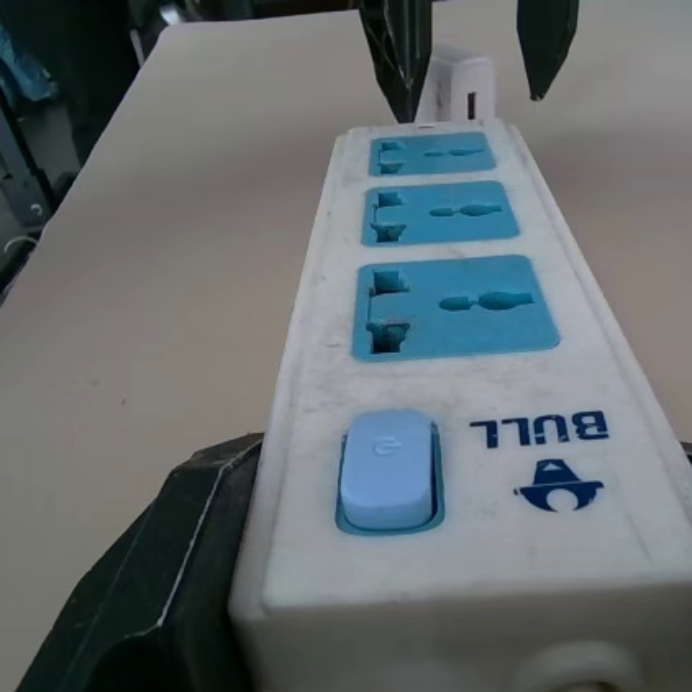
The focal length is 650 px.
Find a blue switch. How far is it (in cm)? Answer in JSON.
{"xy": [389, 451], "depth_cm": 7.5}
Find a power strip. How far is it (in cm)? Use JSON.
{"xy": [482, 533], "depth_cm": 7.0}
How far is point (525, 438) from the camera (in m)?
0.080
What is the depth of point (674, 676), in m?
0.071
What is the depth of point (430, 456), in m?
0.075
